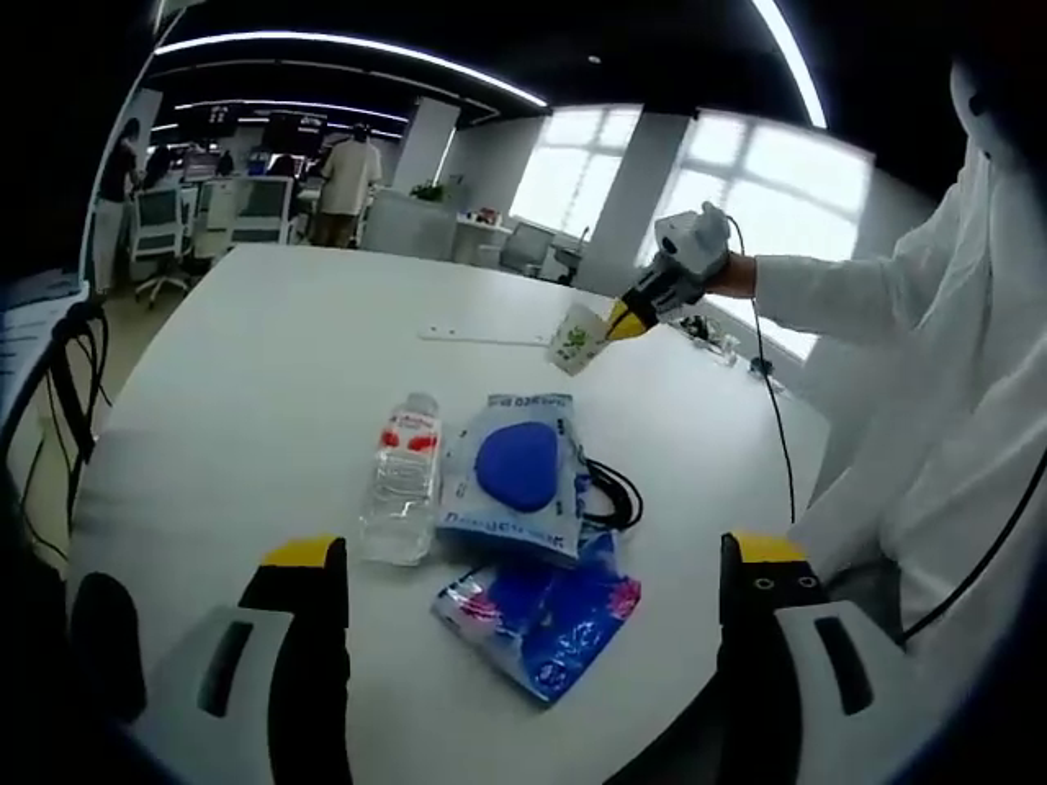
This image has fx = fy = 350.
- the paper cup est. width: 2.3 inches.
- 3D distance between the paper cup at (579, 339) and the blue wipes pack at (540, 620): 12.4 inches.
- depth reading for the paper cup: 16.3 inches.
